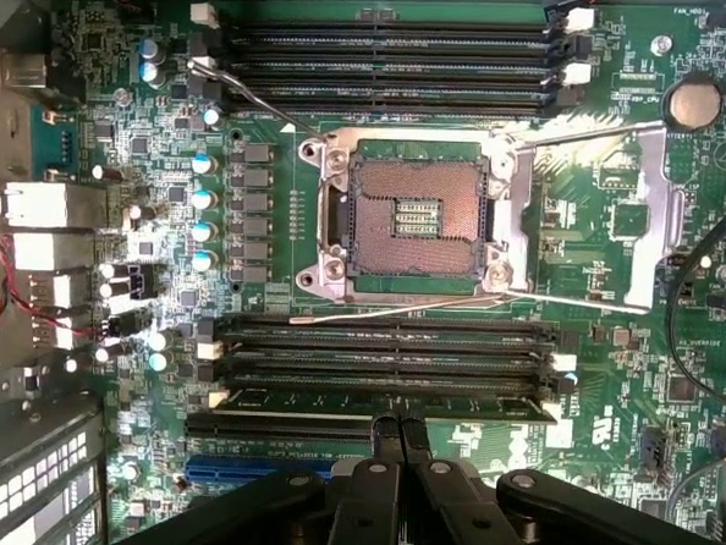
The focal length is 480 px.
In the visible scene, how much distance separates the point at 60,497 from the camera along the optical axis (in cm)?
19.5

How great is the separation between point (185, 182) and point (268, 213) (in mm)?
39

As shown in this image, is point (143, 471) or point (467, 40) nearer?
point (467, 40)

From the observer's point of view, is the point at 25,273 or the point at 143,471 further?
the point at 143,471

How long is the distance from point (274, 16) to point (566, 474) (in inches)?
9.38

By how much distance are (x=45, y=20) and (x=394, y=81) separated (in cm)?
15.1

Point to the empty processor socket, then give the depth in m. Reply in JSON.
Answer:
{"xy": [413, 213], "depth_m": 0.207}

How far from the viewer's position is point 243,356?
21.2 centimetres

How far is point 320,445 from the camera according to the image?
218mm

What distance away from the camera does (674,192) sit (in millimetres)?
144

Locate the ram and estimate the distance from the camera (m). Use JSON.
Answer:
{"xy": [462, 405], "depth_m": 0.201}

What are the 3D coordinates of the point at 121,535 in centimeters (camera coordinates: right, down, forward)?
(-11.6, 12.6, 22.5)

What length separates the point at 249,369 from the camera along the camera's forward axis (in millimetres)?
210

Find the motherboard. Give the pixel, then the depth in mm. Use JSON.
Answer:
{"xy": [608, 230], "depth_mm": 205}

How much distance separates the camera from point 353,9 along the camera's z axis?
202 mm

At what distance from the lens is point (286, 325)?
0.685ft

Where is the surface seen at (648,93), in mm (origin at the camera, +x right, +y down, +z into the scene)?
(119, -75, 200)

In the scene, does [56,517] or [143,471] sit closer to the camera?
[56,517]

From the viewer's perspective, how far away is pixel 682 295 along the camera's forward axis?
196mm

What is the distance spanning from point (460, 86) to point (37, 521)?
24.1 centimetres
